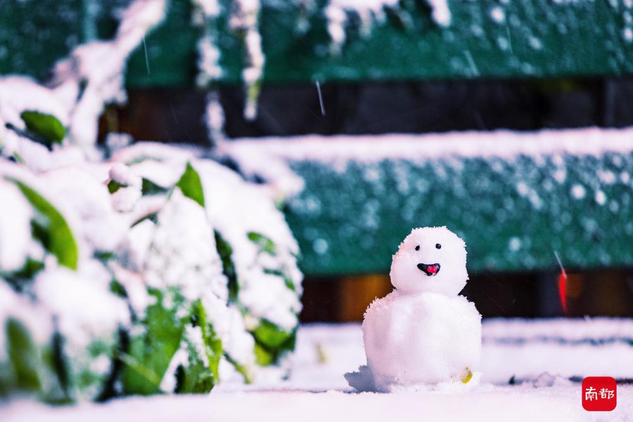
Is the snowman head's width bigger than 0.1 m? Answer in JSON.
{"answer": false}
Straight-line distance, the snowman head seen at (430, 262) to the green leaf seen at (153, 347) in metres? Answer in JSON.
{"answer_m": 0.207}
